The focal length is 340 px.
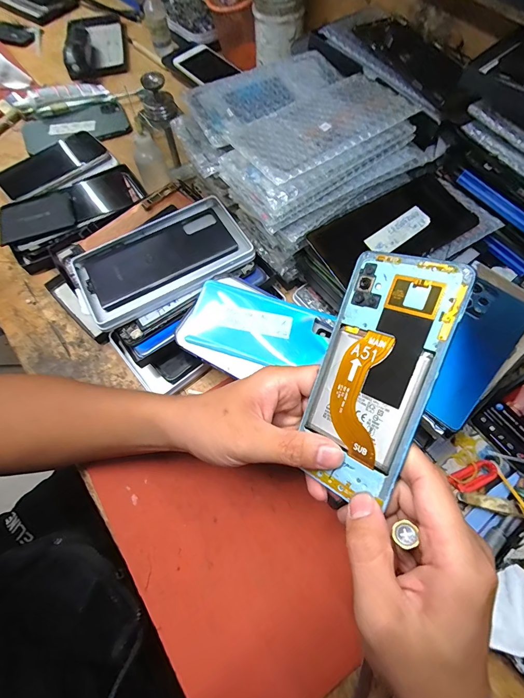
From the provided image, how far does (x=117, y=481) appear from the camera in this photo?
0.32m

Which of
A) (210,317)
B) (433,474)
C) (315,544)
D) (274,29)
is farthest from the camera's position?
(274,29)

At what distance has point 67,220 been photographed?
0.42 m

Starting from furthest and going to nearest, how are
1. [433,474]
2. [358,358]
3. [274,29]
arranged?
[274,29] > [358,358] > [433,474]

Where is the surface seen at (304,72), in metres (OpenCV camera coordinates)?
(0.046, -0.295, 0.363)

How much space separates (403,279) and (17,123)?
619 mm

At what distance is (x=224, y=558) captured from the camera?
0.29 meters

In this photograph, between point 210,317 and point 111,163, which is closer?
point 210,317

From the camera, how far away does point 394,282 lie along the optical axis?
0.21 m

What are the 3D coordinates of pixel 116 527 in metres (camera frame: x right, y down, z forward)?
(-0.129, 0.159, 0.303)

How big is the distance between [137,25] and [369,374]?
30.45 inches

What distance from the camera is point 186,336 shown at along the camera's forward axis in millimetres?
340

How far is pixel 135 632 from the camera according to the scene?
314 millimetres

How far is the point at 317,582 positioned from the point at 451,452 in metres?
0.17

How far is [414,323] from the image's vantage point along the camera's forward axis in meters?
0.20

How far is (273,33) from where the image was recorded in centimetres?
46.6

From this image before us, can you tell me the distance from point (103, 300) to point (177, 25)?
1.800ft

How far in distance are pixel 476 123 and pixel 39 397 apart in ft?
1.54

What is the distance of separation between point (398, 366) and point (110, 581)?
334 millimetres

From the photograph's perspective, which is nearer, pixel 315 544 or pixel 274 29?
pixel 315 544

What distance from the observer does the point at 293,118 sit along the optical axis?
0.33m

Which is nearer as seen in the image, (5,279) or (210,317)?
(210,317)

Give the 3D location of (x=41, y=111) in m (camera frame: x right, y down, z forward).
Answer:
(-0.328, -0.354, 0.507)
